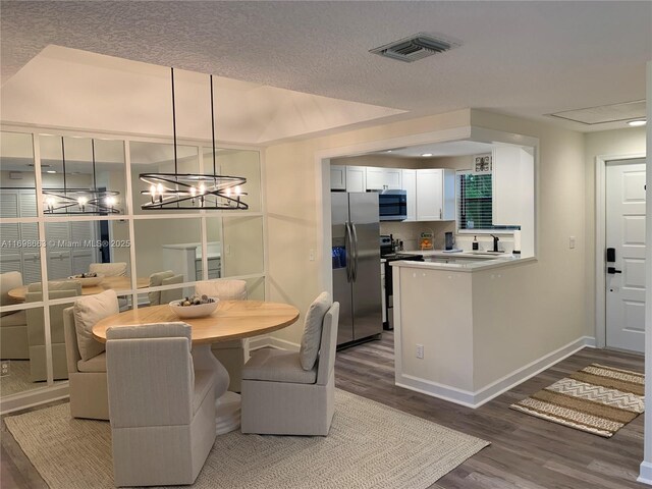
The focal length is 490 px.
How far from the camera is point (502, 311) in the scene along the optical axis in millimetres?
4199

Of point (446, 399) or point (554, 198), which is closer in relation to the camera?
point (446, 399)

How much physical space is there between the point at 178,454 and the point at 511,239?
5269 mm

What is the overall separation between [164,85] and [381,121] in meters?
2.09

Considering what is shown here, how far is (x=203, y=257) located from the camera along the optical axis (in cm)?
523

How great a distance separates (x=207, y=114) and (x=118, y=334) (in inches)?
114

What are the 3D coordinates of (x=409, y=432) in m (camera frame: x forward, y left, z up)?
(3.43, -0.58, -1.32)

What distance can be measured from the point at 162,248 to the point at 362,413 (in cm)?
257

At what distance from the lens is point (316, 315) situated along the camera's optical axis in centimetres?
330

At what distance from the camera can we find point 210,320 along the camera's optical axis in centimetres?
359

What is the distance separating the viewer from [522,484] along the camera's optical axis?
2.78 meters

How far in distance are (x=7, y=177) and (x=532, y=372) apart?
4.86m

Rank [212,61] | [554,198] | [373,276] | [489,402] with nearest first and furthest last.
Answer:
[212,61] < [489,402] < [554,198] < [373,276]

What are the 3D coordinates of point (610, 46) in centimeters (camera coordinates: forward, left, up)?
(244, -142, 99)

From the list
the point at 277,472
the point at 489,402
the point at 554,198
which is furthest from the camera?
the point at 554,198

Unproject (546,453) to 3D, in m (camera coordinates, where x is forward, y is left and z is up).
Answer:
(3.13, -1.41, -1.34)

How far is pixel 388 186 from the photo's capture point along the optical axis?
6.66 meters

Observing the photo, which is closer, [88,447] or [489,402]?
[88,447]

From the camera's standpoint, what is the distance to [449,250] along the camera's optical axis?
720cm

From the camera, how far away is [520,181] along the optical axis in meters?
4.76

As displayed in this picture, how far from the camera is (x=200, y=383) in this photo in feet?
10.1

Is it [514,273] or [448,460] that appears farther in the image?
[514,273]

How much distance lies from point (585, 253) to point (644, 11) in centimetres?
388
